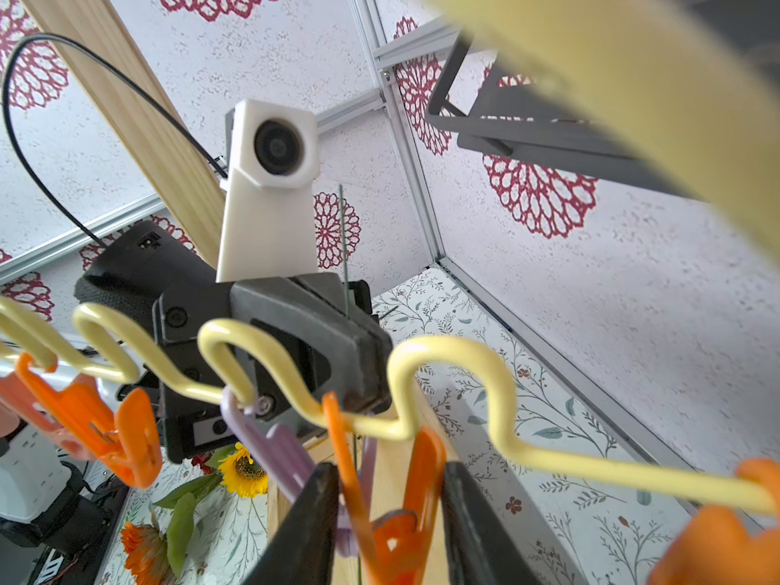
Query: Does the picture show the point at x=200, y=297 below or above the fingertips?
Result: above
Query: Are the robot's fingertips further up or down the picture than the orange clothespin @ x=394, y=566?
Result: up
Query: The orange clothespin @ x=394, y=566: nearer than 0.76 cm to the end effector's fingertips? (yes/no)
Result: no
